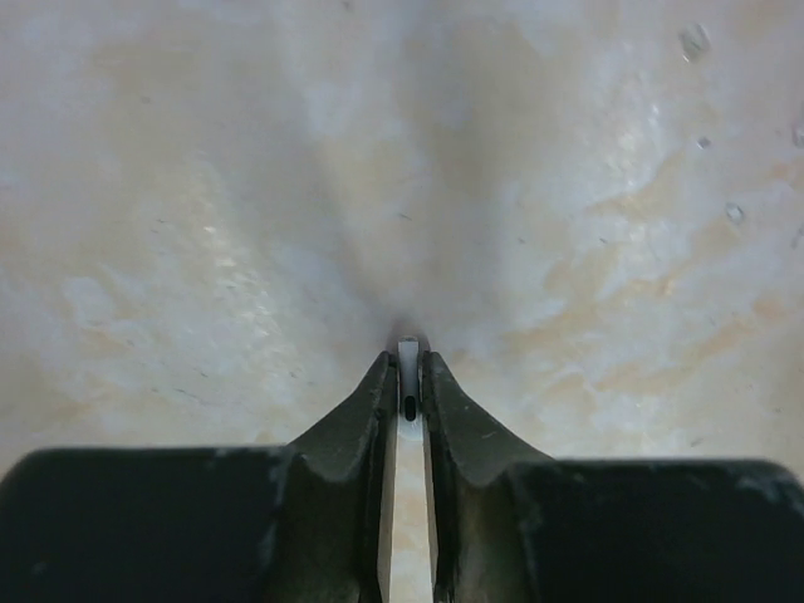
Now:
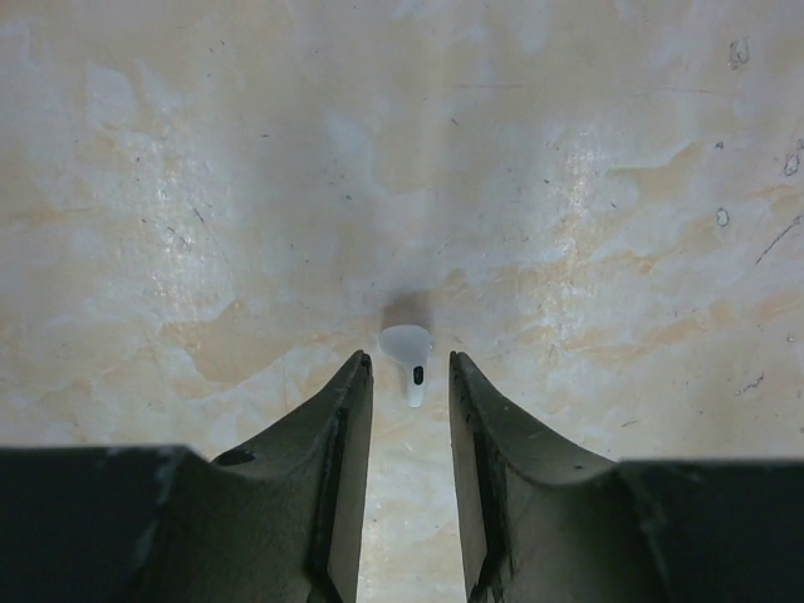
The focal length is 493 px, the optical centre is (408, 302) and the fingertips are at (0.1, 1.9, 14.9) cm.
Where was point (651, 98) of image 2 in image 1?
[606, 123]
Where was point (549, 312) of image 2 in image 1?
[568, 360]
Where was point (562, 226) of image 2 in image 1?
[551, 278]
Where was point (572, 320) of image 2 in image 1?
[597, 364]
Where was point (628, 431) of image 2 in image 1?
[700, 448]
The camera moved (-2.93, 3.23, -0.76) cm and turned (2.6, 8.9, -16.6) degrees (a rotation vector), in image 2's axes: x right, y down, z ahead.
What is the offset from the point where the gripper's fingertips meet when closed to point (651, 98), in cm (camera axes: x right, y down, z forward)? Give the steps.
In image 1: (606, 123)
Lens distortion: small
Without the rotation = (606, 123) rotated by (-2.6, -8.9, 16.6) degrees = (557, 205)
Disparity in y = 205 - 98 = 107 px
Pixels from centre = 205 - 302 = -97 px
Depth = (focal length · move down - pixels from centre · move ahead) / disparity = (493 · 3.23 - (-97) · (-0.76)) / 107 = (1592.39 - 73.72) / 107 = 1518.67 / 107 = 14.2 cm
Right of the camera ≈ 7.1 cm
Down from the camera ≈ -6.0 cm
Offset = (right, down, depth) - fingertips = (7.1, -6.0, 14.2) - (0.1, 1.9, 14.9) = (7.0, -7.9, -0.7) cm
If I closed now, would that point be between the fingertips? no
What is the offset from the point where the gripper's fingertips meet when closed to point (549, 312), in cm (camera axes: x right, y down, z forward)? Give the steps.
In image 1: (568, 360)
Lens distortion: small
Without the rotation = (568, 360) rotated by (-2.6, -8.9, 16.6) degrees = (463, 412)
Disparity in y = 412 - 312 = 100 px
Pixels from centre = 412 - 302 = 110 px
Depth = (focal length · move down - pixels from centre · move ahead) / disparity = (493 · 3.23 - 110 · (-0.76)) / 100 = (1592.39 - (-83.6)) / 100 = 1675.99 / 100 = 16.8 cm
Right of the camera = (x - centre x) · depth / focal length = (549 - 408) · 16.8 / 493 = 4.8 cm
Down from the camera = (y - centre y) · depth / focal length = (312 - 302) · 16.8 / 493 = 0.3 cm
Offset = (right, down, depth) - fingertips = (4.8, 0.3, 16.8) - (0.1, 1.9, 14.9) = (4.7, -1.6, 1.9) cm
If I closed now, would that point be between the fingertips? no
